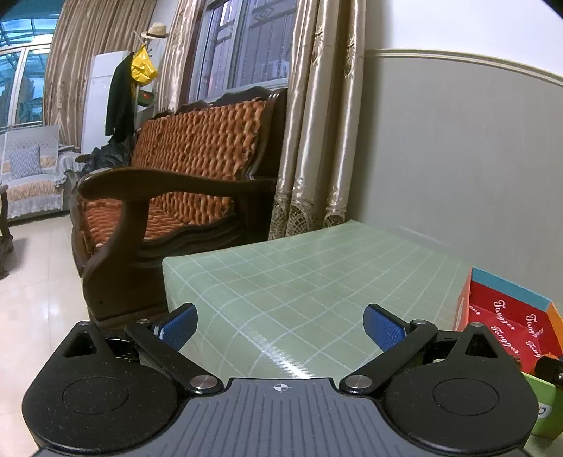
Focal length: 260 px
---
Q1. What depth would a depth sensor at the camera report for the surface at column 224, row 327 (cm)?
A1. That's 25.7 centimeters.

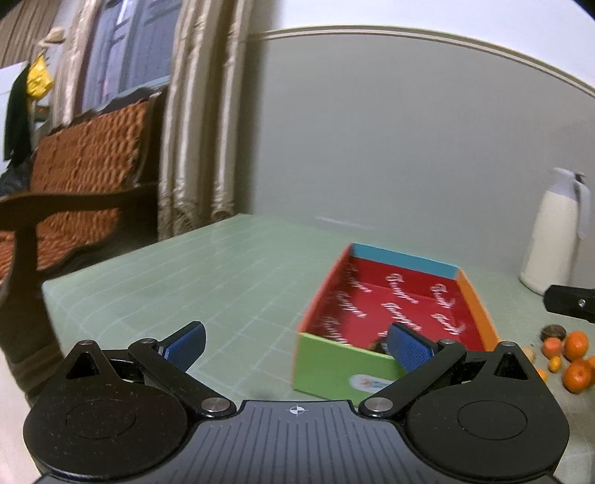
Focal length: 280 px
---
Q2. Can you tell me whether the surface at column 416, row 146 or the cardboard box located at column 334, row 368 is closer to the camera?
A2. The closer one is the cardboard box located at column 334, row 368.

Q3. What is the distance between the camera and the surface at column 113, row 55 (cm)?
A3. About 115.3 centimeters.

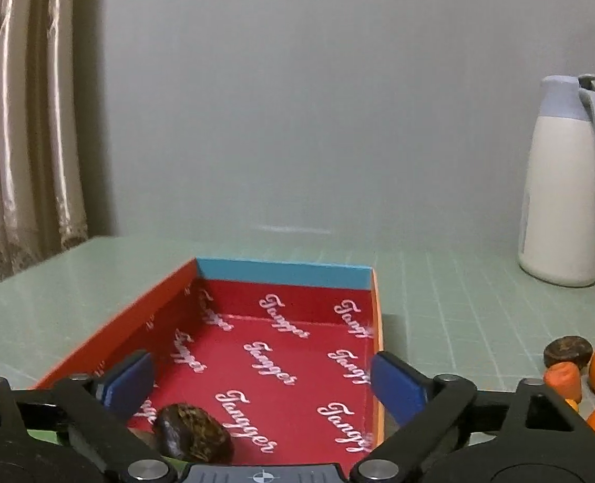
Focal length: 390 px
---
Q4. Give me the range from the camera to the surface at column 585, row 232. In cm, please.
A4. 39.9 centimeters from the camera.

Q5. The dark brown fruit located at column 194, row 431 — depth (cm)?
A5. I'd estimate 17.1 centimeters.

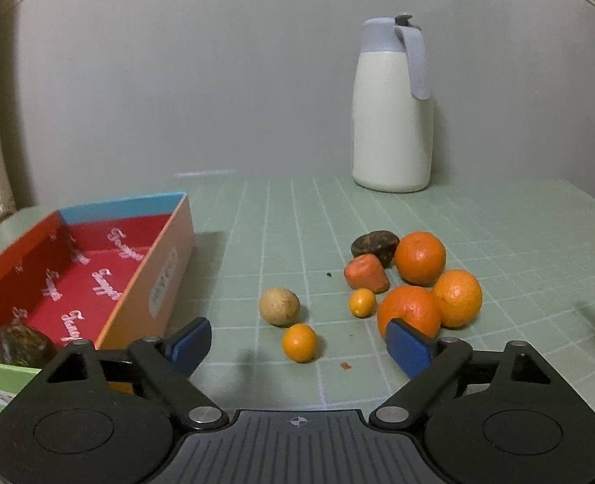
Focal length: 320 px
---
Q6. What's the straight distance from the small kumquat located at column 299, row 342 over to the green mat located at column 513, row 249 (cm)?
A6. Estimated: 26.6 centimeters.

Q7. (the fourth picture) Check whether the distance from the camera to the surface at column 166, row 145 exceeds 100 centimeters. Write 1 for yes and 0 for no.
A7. 0

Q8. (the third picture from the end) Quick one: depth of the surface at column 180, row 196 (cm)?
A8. 66.8 centimeters, roughly.

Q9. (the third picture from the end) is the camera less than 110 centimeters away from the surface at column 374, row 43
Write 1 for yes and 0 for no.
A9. 1

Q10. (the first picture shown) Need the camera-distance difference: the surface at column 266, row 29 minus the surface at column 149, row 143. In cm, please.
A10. Approximately -33.4 centimeters.

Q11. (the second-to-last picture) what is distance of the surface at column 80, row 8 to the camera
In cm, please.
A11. Roughly 63.8 centimeters from the viewpoint.

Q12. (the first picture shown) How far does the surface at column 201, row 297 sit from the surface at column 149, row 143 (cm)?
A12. It's about 166.3 centimeters.

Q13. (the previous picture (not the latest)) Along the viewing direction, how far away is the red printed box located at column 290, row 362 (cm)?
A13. It's about 29.4 centimeters away.

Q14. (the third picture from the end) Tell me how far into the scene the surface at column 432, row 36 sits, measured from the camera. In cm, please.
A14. 46.1 centimeters.

